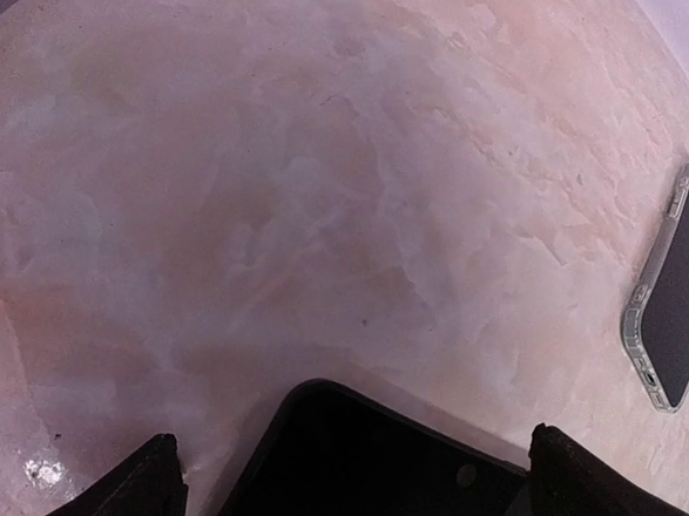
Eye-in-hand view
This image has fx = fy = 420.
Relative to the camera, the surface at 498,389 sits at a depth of 133 mm.
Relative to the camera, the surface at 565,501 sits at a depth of 73 mm.
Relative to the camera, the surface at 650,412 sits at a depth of 165 mm.
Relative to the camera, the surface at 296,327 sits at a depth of 114 mm.
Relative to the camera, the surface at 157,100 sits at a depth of 108 mm.
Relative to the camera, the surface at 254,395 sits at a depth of 108 mm.
